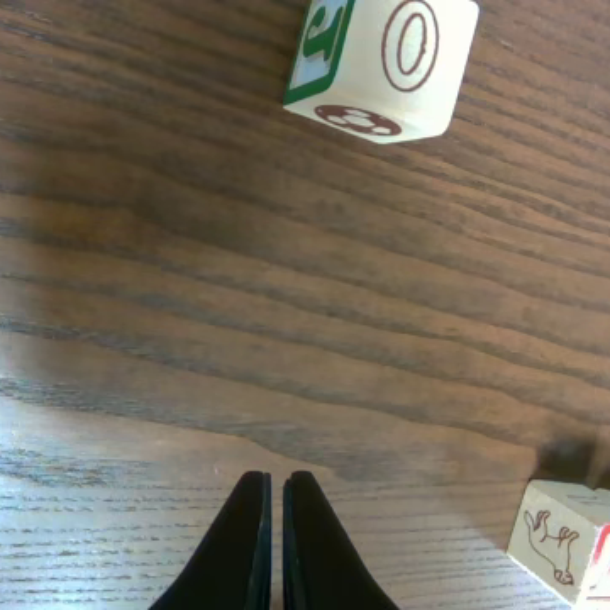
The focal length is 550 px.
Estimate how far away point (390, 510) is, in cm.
17.5
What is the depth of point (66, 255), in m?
0.128
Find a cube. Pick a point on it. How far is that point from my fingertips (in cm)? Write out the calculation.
Where the fingertips would meet: at (267, 500), depth ≈ 9.5 cm
Cube: at (383, 48), depth ≈ 11.6 cm
Ahead = object depth − fingertip depth = 11.6 − 9.5 = 2.1 cm
Right of the fingertips ≈ 2.4 cm
Down from the fingertips ≈ -8.8 cm
Distance = √(ahead² + right² + down²) = √(2.1² + 2.4² + (-8.8)²) = 9.4 cm
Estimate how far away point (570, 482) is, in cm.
20.4
